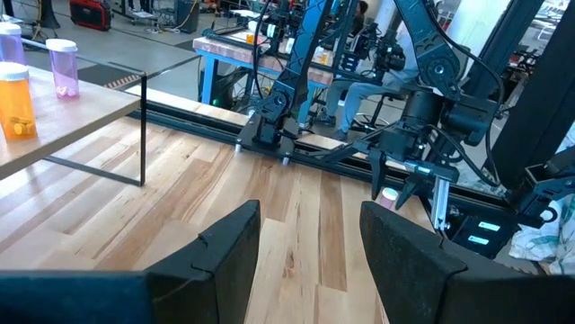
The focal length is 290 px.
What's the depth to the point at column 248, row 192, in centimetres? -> 51.8
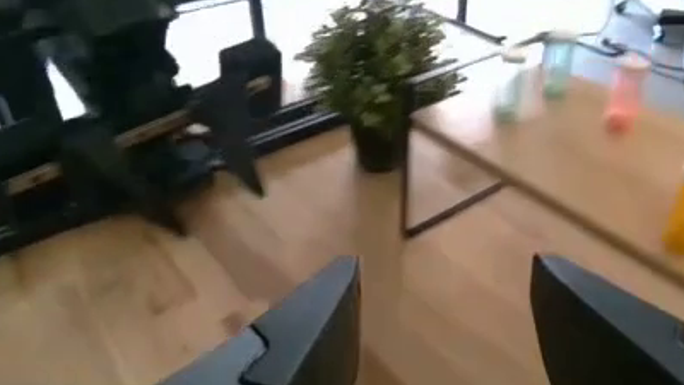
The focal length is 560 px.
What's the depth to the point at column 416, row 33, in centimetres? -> 57.3
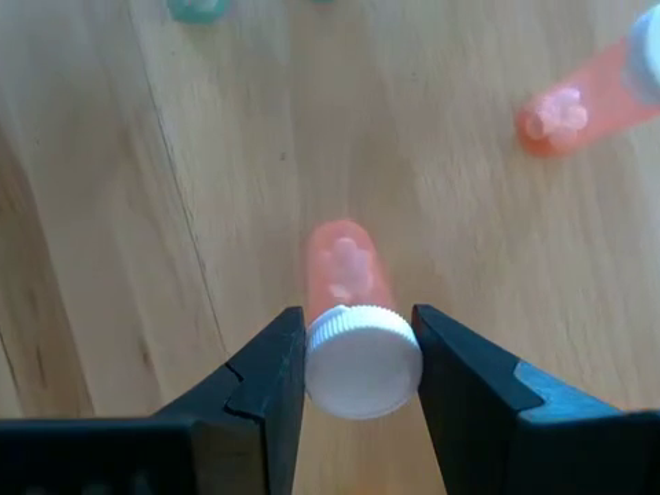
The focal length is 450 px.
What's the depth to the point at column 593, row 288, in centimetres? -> 16.3
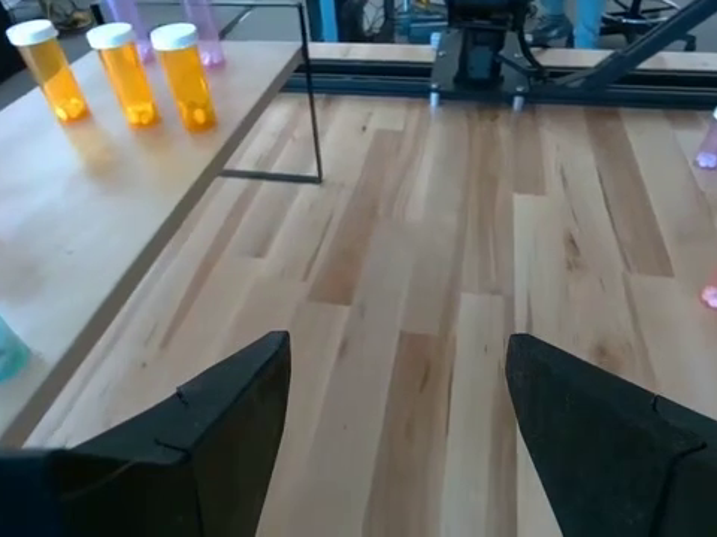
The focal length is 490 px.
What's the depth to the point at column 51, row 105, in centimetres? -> 34.2
